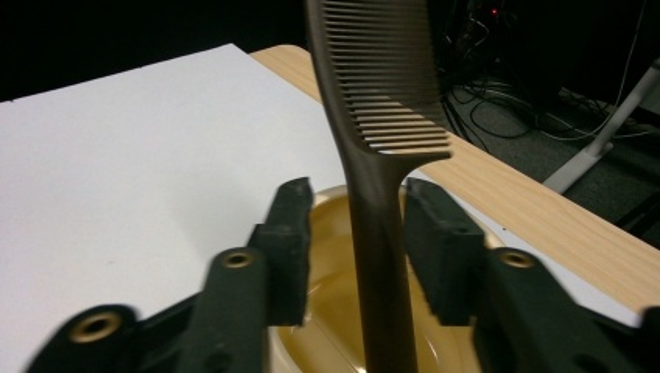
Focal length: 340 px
Using depth, how far is the spot at pixel (477, 53) from the dark brown comb at (377, 156) (inches)? Round it.
Answer:
75
If I'm looking through this camera, how far away is the spot at pixel (125, 317) (inches)? Round it.
Answer:
2
i need the depth for the dark brown comb at (377, 156)
In inches, please. Round it.
Answer:
4
The spot at pixel (628, 146) or the spot at pixel (154, 198): which one is farther away from the camera?
Answer:
spot at pixel (628, 146)
How far is the spot at pixel (321, 341) from me, looking through this camera (inches)? Round it.
Answer:
7
Quick one: depth of the spot at pixel (477, 53) (inches)? Round it.
Answer:
68
Find the distance between the spot at pixel (315, 106) and the camera. In inches, please. Round it.
Answer:
14
Let me check the distance from the spot at pixel (315, 106) to the spot at pixel (125, 317). In inches, please. Round it.
Answer:
12
